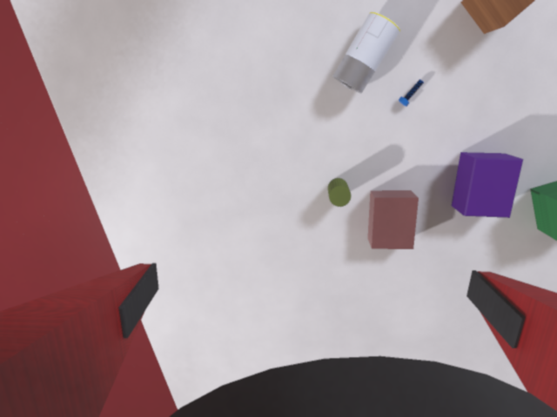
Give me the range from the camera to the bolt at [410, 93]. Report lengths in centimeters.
The bolt at [410, 93] sits about 27.4 cm away.
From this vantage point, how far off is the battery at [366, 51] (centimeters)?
The camera is 25.0 cm from the battery at [366, 51].
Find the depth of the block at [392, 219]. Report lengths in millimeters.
Maybe 289 mm.
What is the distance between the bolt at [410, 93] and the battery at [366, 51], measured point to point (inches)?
I'd say 2.0 in.
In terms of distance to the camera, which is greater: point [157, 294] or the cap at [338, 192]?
Point [157, 294] is more distant.
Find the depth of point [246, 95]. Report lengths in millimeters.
It's roughly 292 mm from the lens.
